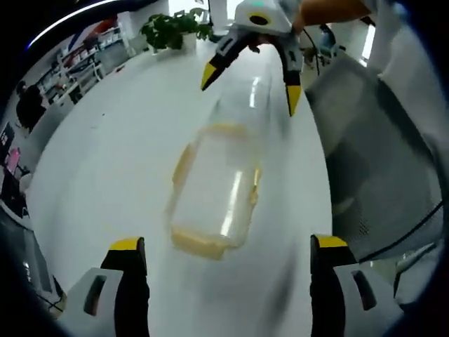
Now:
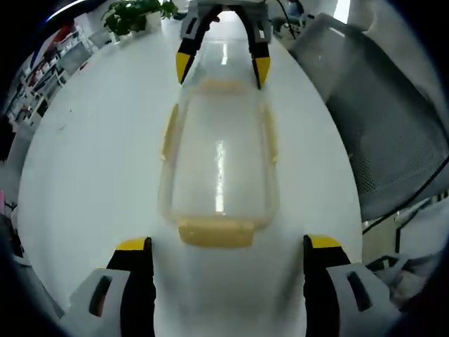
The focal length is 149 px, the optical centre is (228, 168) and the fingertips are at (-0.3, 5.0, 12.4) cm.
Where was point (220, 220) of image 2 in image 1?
[201, 236]
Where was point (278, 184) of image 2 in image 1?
[253, 220]
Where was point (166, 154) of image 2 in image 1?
[175, 181]
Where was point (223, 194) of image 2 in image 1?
[210, 217]
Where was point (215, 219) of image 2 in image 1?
[198, 234]
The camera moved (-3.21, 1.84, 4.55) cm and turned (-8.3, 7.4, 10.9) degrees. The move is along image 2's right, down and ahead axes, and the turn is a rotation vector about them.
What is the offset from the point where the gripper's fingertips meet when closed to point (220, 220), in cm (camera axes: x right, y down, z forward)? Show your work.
Match in image 1: (201, 236)
Lens distortion: small
With the camera's turn undone = (201, 236) rotated by (8.3, -7.4, -10.9) degrees = (194, 218)
Parallax in x = 194 - 220 = -26 px
Pixels from centre = 194 - 228 = -34 px
Depth = (focal length · move right - pixels from centre · move ahead) / parallax = (149 · (-3.21) - (-34) · 4.55) / (-26) = (-478.29 - (-154.7)) / (-26) = -323.59 / (-26) = 12.4 cm
Right of the camera ≈ -0.7 cm
Down from the camera ≈ 4.5 cm
From the fingertips = (right, down, depth) - fingertips = (-0.7, 4.5, 12.4) - (-0.3, 5.0, 12.4) = (-0.4, -0.5, 0.0) cm
Would the fingertips close on that exact spot? yes
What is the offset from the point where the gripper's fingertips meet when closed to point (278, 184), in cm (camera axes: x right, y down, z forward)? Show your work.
Match in image 1: (253, 220)
Lens distortion: small
With the camera's turn undone = (253, 220) rotated by (8.3, -7.4, -10.9) degrees = (240, 193)
Parallax in x = 240 - 278 = -38 px
Pixels from centre = 240 - 228 = 12 px
Depth = (focal length · move right - pixels from centre · move ahead) / parallax = (149 · (-3.21) - 12 · 4.55) / (-38) = (-478.29 - 54.6) / (-38) = -532.89 / (-38) = 14.0 cm
Right of the camera ≈ 5.0 cm
Down from the camera ≈ 1.5 cm
From the fingertips = (right, down, depth) - fingertips = (5.0, 1.5, 14.0) - (-0.3, 5.0, 12.4) = (5.3, -3.5, 1.6) cm
Would the fingertips close on that exact spot? no
